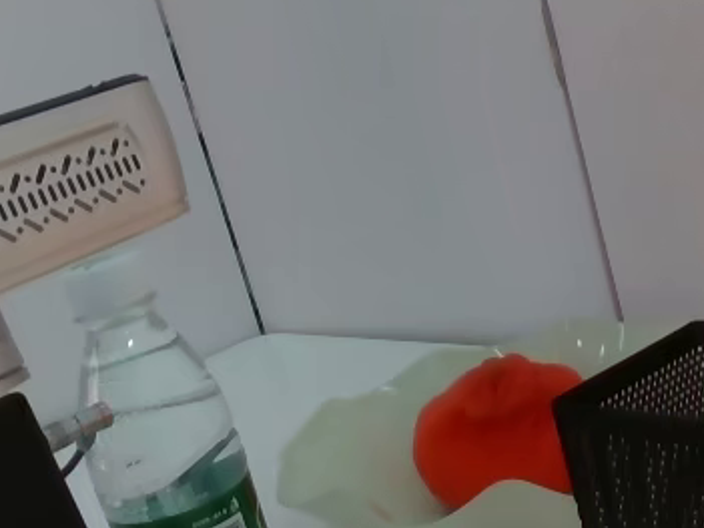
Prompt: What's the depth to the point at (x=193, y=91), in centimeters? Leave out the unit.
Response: 103.0

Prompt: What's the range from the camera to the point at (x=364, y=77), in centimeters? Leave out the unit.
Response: 86.0

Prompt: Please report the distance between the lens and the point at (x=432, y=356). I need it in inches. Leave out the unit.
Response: 24.8

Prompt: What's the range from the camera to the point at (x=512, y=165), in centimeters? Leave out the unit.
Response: 77.6

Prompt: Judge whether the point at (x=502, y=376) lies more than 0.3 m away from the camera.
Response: Yes

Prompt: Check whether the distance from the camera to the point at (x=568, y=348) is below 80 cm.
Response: Yes

